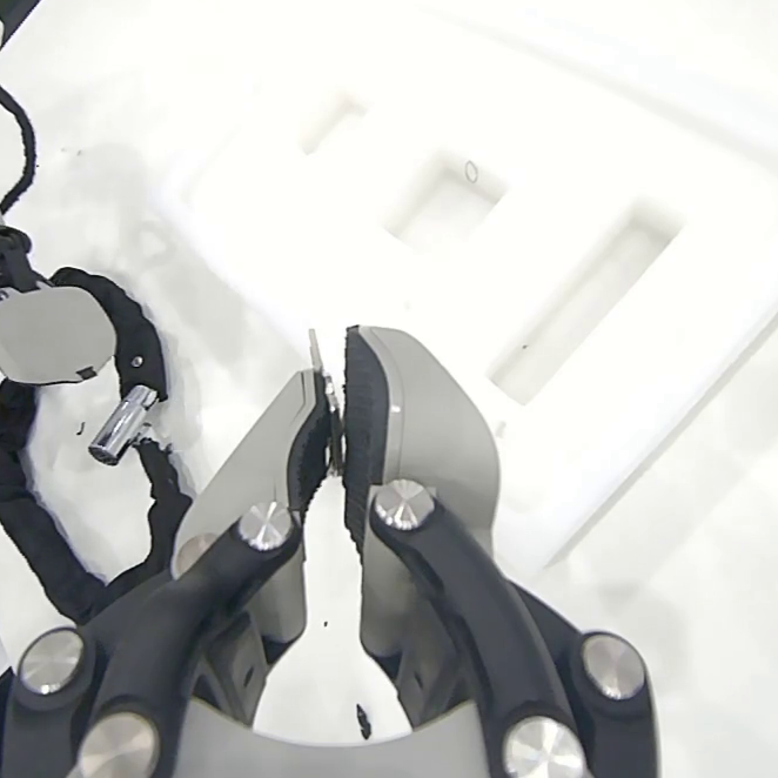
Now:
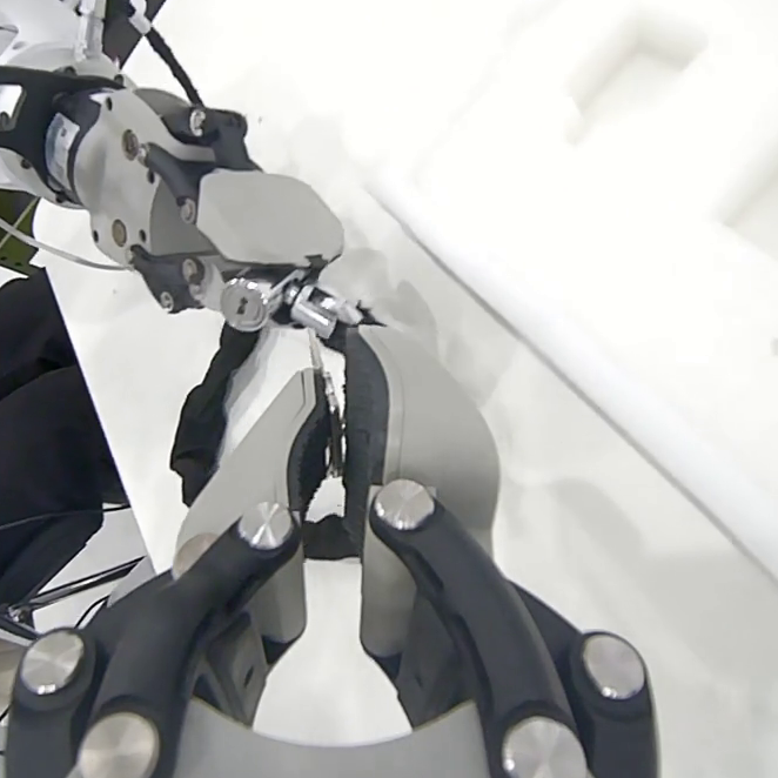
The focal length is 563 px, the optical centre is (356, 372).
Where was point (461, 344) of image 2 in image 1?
[230, 330]
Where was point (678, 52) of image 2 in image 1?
[368, 110]
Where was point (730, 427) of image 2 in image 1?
hidden
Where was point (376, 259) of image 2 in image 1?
[169, 266]
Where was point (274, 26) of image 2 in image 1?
[97, 76]
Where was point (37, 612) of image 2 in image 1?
out of view
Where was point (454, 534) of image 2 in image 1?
on the gripper
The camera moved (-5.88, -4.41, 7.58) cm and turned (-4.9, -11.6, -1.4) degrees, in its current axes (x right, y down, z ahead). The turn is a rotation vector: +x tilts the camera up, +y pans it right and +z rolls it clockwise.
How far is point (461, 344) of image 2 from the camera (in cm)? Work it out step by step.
In image 1: (230, 330)
Lens distortion: small
Corrected for the turn = (230, 330) rotated by (4.9, 11.6, 1.4) degrees = (347, 281)
Shift in x = 347 - 461 = -114 px
Pixels from centre = 347 - 356 = -9 px
Depth = (focal length * move right - pixels from centre * move ahead) / shift = (563 * (-5.88) - (-9) * 7.58) / (-114) = (-3310.44 - (-68.22)) / (-114) = -3242.22 / (-114) = 28.4 cm
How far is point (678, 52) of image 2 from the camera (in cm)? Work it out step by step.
In image 1: (368, 110)
Lens distortion: too large to triangulate
Estimated depth ≈ 21.7 cm
